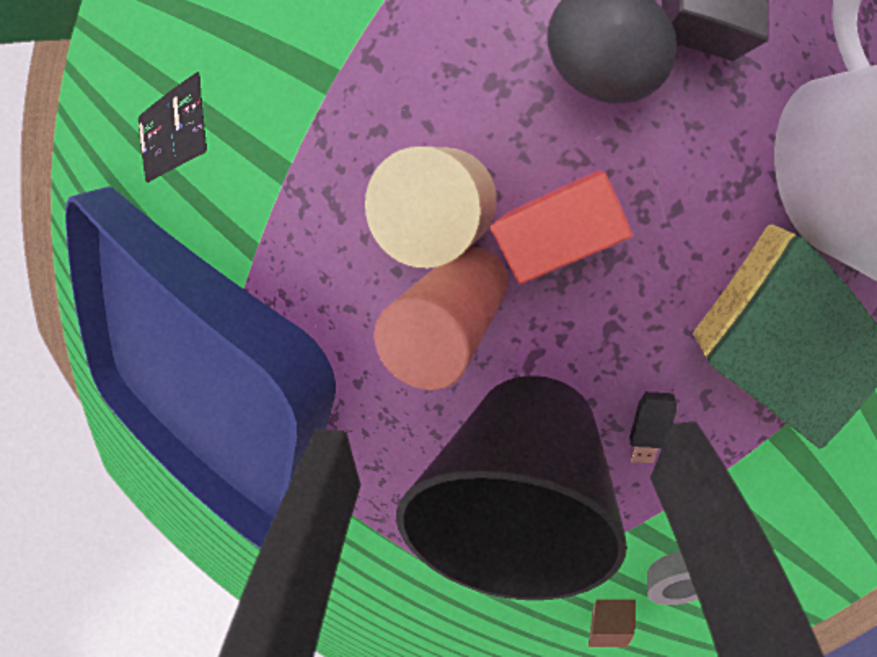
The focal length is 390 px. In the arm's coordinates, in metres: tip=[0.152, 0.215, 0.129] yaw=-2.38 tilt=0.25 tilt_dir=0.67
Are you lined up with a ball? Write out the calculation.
Ball: pixel (612, 41)
Spot straight below the gripper: (541, 339)
Error right in the image ~ 0.021 m
Error up in the image ~ 0.113 m
Image right, in the arm's axes = (cos(yaw), sin(yaw)) = (cos(-2.38), sin(-2.38)) = (-0.724, -0.690)
Image up, in the arm's axes = (-sin(yaw), cos(yaw)) = (0.690, -0.724)
Move = error right * image right + error up * image up = 0.021 * (-0.724, -0.690) + 0.113 * (0.690, -0.724) = (0.063, -0.096) m
Goal = tip + move = (0.152, 0.215) + (0.063, -0.096) = (0.215, 0.119) m
Length of the move = sqrt(0.063**2 + (-0.096)**2) = 0.115 m
Lined up (within 0.02 m)? 0.115 >= 0.02, so no
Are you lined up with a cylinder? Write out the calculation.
Cylinder: pixel (442, 320)
Spot straight below the gripper: (541, 339)
Error right in the image ~ -0.022 m
Error up in the image ~ 0.035 m
Image right, in the arm's axes = (cos(yaw), sin(yaw)) = (cos(-2.38), sin(-2.38)) = (-0.724, -0.690)
Image up, in the arm's axes = (-sin(yaw), cos(yaw)) = (0.690, -0.724)
Move = error right * image right + error up * image up = -0.022 * (-0.724, -0.690) + 0.035 * (0.690, -0.724) = (0.040, -0.010) m
Goal = tip + move = (0.152, 0.215) + (0.040, -0.010) = (0.192, 0.205) m
Length of the move = sqrt(0.040**2 + (-0.010)**2) = 0.041 m
Lined up (within 0.02 m)? 0.041 >= 0.02, so no
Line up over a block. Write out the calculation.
Block: pixel (561, 227)
Spot straight below the gripper: (541, 339)
Error right in the image ~ 0.006 m
Error up in the image ~ 0.056 m
Image right, in the arm's axes = (cos(yaw), sin(yaw)) = (cos(-2.38), sin(-2.38)) = (-0.724, -0.690)
Image up, in the arm's axes = (-sin(yaw), cos(yaw)) = (0.690, -0.724)
Move = error right * image right + error up * image up = 0.006 * (-0.724, -0.690) + 0.056 * (0.690, -0.724) = (0.034, -0.045) m
Goal = tip + move = (0.152, 0.215) + (0.034, -0.045) = (0.186, 0.170) m
Length of the move = sqrt(0.034**2 + (-0.045)**2) = 0.056 m
Lined up already (within 0.02 m)? 0.056 >= 0.02, so no
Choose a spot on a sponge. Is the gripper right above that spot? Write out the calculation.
Sponge: pixel (796, 338)
Spot straight below the gripper: (541, 339)
Error right in the image ~ 0.103 m
Error up in the image ~ 0.024 m
Image right, in the arm's axes = (cos(yaw), sin(yaw)) = (cos(-2.38), sin(-2.38)) = (-0.724, -0.690)
Image up, in the arm's axes = (-sin(yaw), cos(yaw)) = (0.690, -0.724)
Move = error right * image right + error up * image up = 0.103 * (-0.724, -0.690) + 0.024 * (0.690, -0.724) = (-0.058, -0.088) m
Goal = tip + move = (0.152, 0.215) + (-0.058, -0.088) = (0.094, 0.127) m
Length of the move = sqrt((-0.058)**2 + (-0.088)**2) = 0.105 m
Lined up (within 0.02 m)? 0.105 >= 0.02, so no
